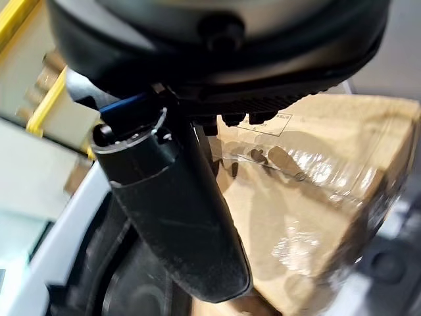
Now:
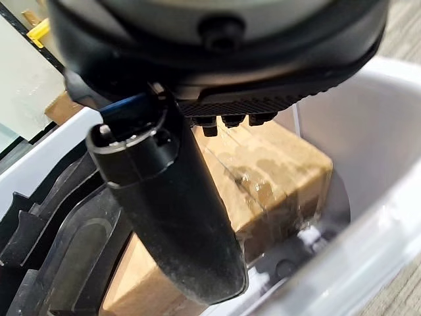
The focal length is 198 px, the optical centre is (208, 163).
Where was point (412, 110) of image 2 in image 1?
out of view
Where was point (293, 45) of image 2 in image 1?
on the gripper
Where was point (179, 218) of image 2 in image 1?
on the gripper
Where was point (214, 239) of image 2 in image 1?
on the gripper
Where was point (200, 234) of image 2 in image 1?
on the gripper
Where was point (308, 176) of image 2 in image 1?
[398, 135]
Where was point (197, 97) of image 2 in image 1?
on the gripper
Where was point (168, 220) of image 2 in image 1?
on the gripper
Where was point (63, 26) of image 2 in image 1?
on the gripper
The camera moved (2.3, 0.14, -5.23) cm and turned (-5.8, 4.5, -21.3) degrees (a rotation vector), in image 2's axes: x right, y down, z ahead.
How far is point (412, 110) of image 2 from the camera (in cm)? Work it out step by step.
Same point in image 1: out of view, so can't triangulate
Estimated depth ~ 12.2 cm
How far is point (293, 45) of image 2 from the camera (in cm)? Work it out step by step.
Same point in image 1: it moves with the camera, so can't triangulate
Estimated depth ~ 4.6 cm
